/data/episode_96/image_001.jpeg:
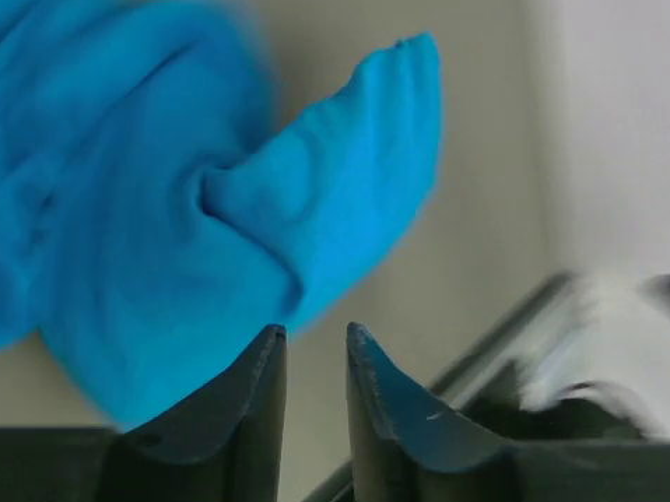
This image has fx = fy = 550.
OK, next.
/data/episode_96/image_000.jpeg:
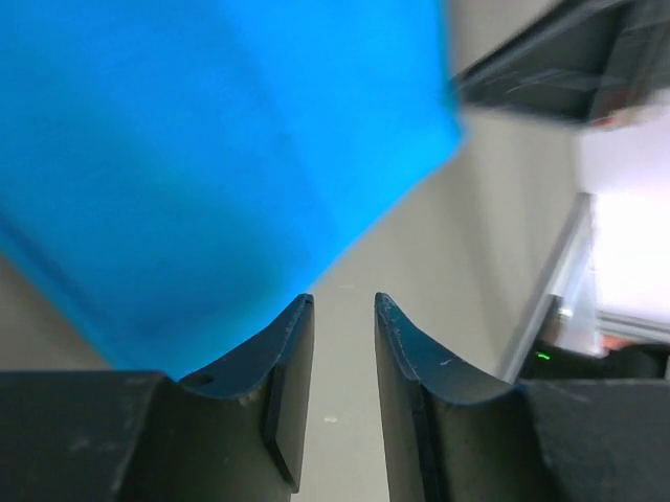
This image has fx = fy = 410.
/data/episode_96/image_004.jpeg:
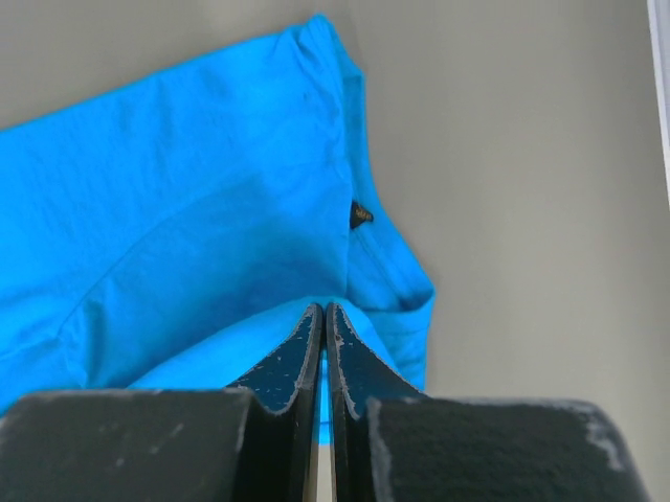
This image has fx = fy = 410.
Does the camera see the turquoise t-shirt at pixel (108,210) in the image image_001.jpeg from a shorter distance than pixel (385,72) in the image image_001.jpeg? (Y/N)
Y

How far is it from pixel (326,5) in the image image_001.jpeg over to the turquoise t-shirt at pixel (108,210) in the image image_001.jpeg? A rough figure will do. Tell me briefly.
Roughly 20cm in a straight line.

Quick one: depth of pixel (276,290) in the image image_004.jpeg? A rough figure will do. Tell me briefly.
Approximately 26cm.

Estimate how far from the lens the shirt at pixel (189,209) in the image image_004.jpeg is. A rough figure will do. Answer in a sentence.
That's 25cm.

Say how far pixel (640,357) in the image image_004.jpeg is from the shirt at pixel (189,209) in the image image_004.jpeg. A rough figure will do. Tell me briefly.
Around 34cm.

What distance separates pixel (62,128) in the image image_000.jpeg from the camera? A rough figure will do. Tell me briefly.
12cm or so.

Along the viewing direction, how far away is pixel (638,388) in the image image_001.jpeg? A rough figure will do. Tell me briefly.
About 73cm.

